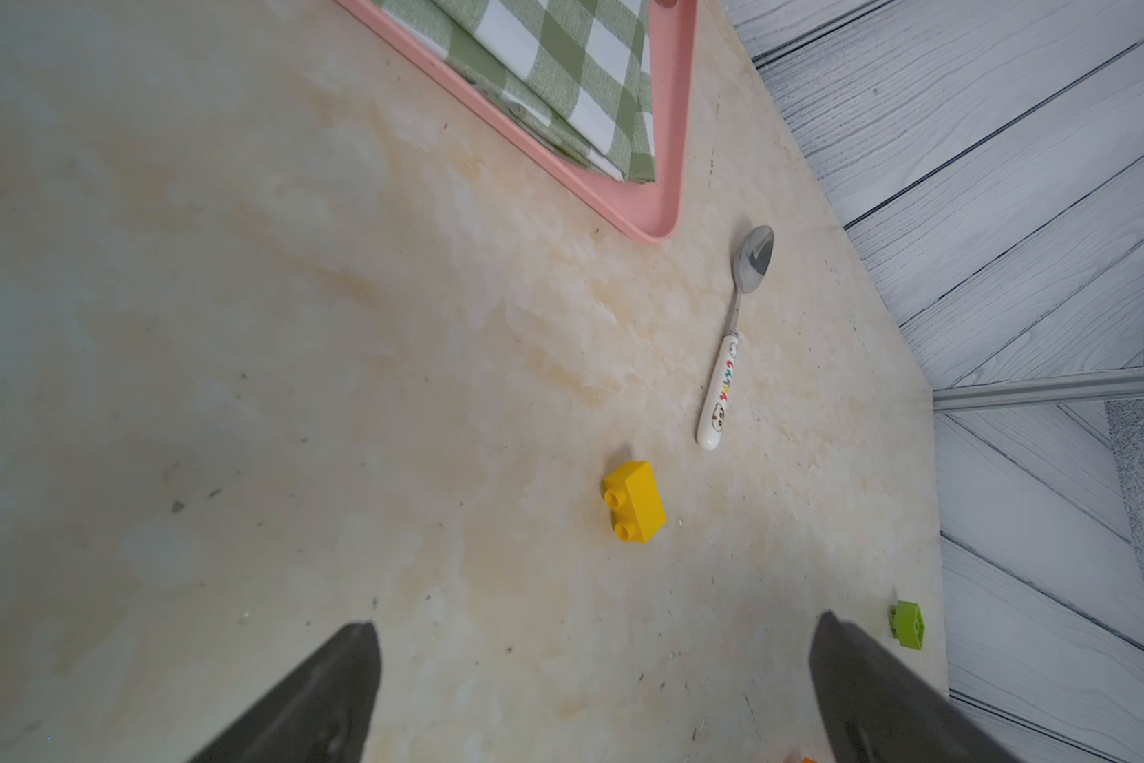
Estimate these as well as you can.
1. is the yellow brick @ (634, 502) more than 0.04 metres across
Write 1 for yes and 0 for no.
0
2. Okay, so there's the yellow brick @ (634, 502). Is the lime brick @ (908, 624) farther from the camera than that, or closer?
Farther.
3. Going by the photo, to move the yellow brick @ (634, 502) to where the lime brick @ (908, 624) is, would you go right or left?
Right.
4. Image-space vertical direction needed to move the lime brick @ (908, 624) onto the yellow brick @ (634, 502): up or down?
Up.
